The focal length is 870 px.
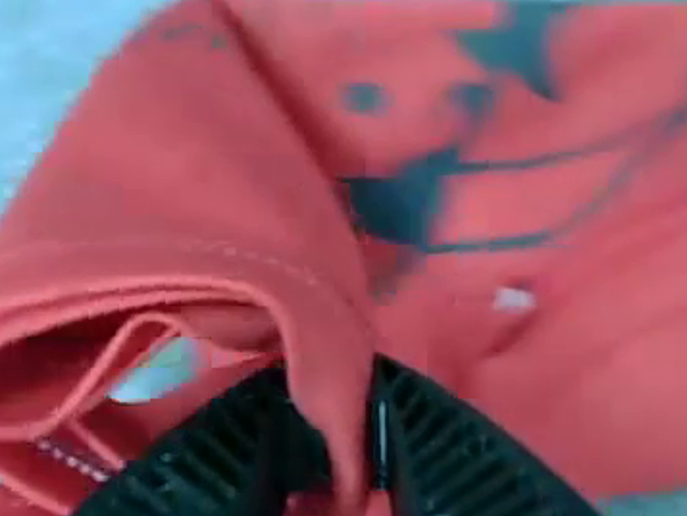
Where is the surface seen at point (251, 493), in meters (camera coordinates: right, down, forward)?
(-0.010, 0.027, 0.101)

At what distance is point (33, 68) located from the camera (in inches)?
9.05

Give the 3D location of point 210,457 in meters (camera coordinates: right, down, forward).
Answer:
(-0.016, 0.024, 0.105)

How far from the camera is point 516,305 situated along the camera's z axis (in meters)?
0.20

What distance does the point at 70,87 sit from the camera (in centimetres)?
22.9

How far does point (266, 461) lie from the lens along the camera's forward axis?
0.11 m

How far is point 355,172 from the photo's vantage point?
197 mm

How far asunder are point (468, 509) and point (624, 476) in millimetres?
120

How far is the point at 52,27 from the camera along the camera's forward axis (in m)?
0.23

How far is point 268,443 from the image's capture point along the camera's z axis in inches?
4.33

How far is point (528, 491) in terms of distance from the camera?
96 mm
